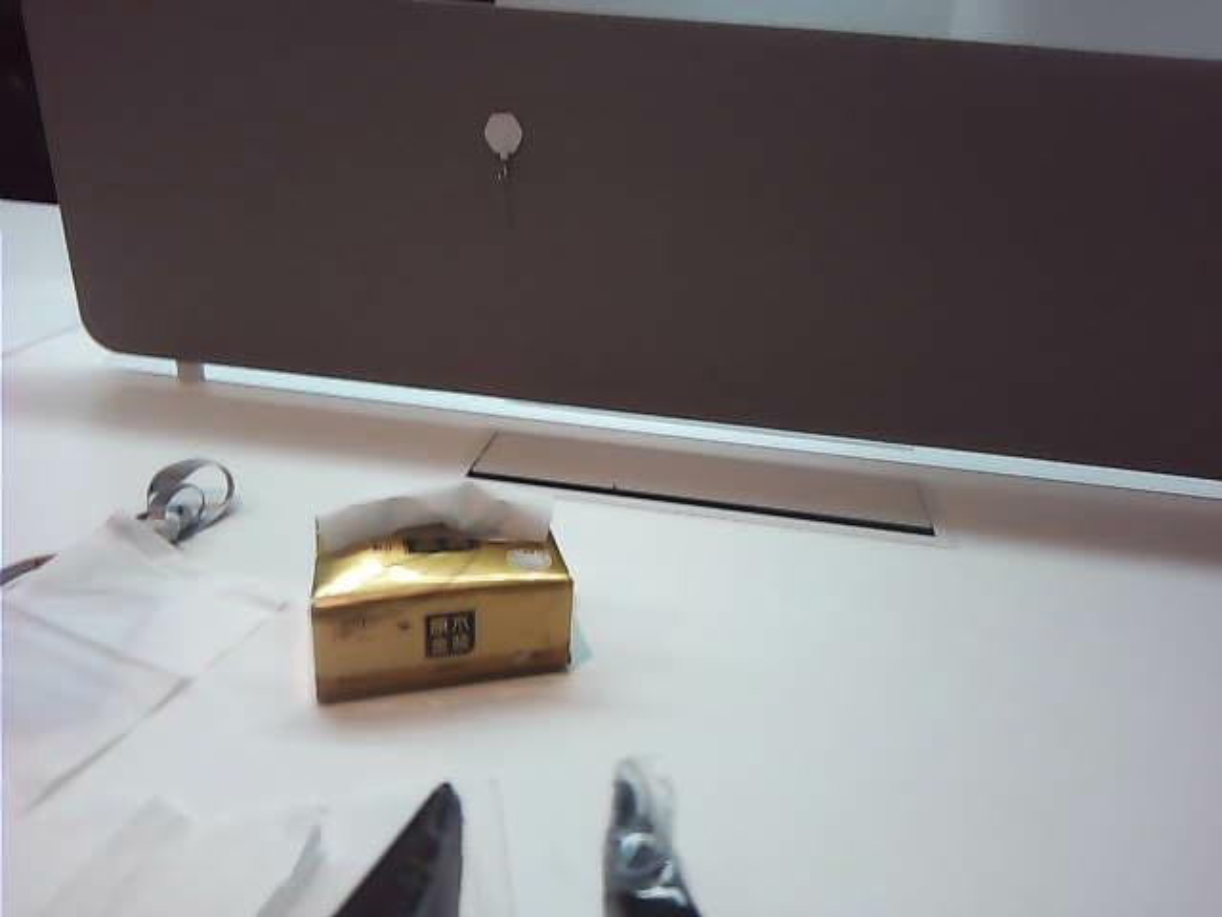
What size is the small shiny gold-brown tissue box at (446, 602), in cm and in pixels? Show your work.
Physical span ≈ 13.2 cm
Opposite edges: (312, 619), (571, 588)
Span in the image = √((571 − 312)² + (619 − 588)²) = 261 px
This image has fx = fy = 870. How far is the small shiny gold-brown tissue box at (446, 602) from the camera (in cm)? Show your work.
Distance from the camera = focal length × physical span / span in the image = 870 × 13.2 / 261 = 44.0 cm
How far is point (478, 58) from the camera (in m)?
0.681
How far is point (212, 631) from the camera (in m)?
0.499
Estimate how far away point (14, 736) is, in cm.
41.3
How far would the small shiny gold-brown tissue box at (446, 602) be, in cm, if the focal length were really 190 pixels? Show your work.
Distance from the camera = focal length × physical span / span in the image = 190 × 13.2 / 261 = 9.6 cm
